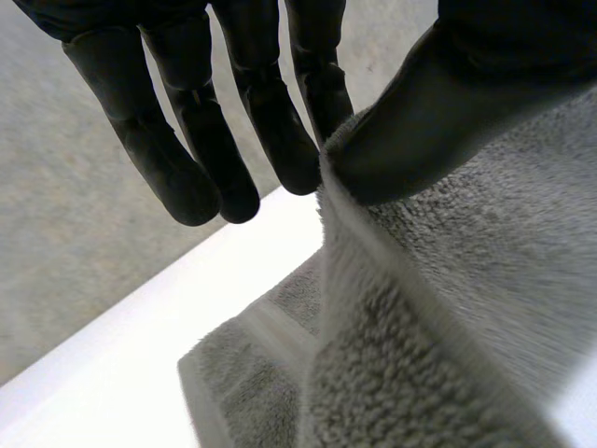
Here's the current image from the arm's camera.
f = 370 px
[request] Please determine whether the spot at pixel <134, 309> is closer to the camera than the spot at pixel <147, 375>. Format: JSON
[reply] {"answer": false}
[request] Tell me how far it is between the spot at pixel <147, 375> and the spot at pixel <134, 309>. I need it in centimetres. No need to be exact. Format: JSON
[reply] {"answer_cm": 17}
[request] In this picture, how far from the camera is the spot at pixel <77, 158> (centimetres)? No need to be exact. Format: JSON
[reply] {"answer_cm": 56}
[request] Looking at this photo, what's the depth of the spot at pixel <208, 287> (centimetres)? No need to be exact. Format: JSON
[reply] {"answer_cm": 53}
